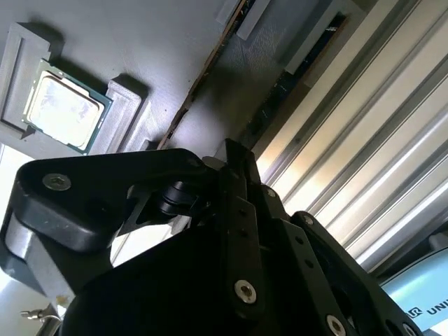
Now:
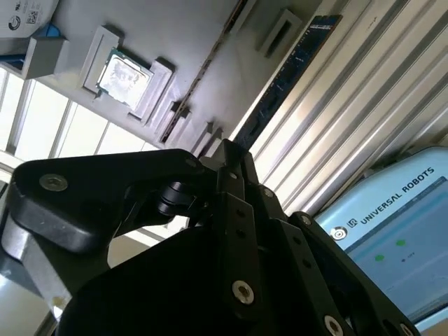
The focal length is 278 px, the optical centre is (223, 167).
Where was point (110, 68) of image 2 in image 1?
[40, 92]
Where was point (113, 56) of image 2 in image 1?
[43, 73]
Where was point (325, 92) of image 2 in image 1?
[379, 125]
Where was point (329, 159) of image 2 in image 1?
[376, 217]
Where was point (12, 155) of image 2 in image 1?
out of view
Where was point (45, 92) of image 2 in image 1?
out of view
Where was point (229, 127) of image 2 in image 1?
hidden
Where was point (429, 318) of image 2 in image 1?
out of view
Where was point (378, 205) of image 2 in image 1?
out of view
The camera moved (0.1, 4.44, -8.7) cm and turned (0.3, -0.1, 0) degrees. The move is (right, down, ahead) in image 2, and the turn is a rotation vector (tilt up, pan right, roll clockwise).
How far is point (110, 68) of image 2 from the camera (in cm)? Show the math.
In image 1: (40, 92)
Lens distortion: small
With the camera's turn undone = (40, 92) rotated by (-0.3, 0.1, 0) degrees = (41, 94)
Disparity in x = 41 - 110 = -69 px
Pixels from centre = 41 - 223 = -182 px
Depth = (focal length * move right - pixels from centre * move ahead) / disparity = (278 * 0.1 - (-182) * (-8.7)) / (-69) = (27.8 - 1583.4) / (-69) = -1555.6 / (-69) = 22.5 cm
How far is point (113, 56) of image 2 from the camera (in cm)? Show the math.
In image 1: (43, 73)
Lens distortion: small
With the camera's turn undone = (43, 73) rotated by (-0.3, 0.1, 0) degrees = (44, 75)
Disparity in x = 44 - 113 = -69 px
Pixels from centre = 44 - 223 = -179 px
Depth = (focal length * move right - pixels from centre * move ahead) / disparity = (278 * 0.1 - (-179) * (-8.7)) / (-69) = (27.8 - 1557.3) / (-69) = -1529.5 / (-69) = 22.2 cm
